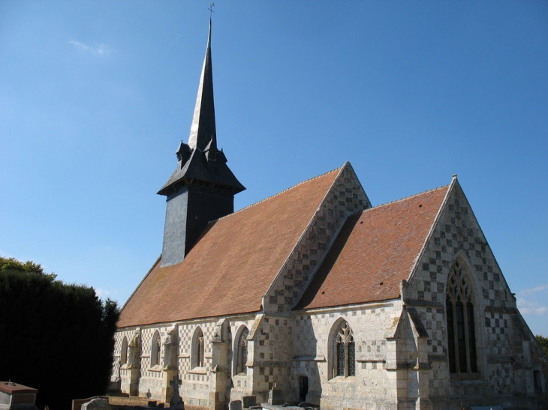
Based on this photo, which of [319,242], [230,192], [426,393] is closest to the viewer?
[426,393]

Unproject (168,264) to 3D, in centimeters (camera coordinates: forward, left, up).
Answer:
(2977, 598, -336)

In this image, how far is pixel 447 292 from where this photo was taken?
49.2 feet

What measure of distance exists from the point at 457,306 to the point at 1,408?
502 inches

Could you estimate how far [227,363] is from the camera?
60.0ft

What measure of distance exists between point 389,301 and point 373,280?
1395mm

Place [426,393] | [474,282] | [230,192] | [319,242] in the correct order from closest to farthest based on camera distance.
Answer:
[426,393] → [474,282] → [319,242] → [230,192]

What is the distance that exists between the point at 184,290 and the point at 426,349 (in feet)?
43.6

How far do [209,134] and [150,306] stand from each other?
11061 mm

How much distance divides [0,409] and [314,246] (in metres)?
10.7

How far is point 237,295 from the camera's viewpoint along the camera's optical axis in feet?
62.4

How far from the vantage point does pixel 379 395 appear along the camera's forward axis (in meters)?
13.6

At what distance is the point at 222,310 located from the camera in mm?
18938

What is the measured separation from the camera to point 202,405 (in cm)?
1903

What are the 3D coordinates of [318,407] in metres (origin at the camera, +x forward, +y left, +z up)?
(15.52, -1.32, -6.00)

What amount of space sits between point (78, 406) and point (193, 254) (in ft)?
42.2

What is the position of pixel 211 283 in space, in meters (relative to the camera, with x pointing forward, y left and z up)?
(22.03, 2.63, -3.31)

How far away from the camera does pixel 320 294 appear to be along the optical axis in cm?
1684

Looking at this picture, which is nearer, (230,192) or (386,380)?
(386,380)

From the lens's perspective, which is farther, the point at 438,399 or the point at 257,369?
the point at 257,369

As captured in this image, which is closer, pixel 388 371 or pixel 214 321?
pixel 388 371

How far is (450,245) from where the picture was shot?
1524 centimetres

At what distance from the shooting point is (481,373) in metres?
14.9
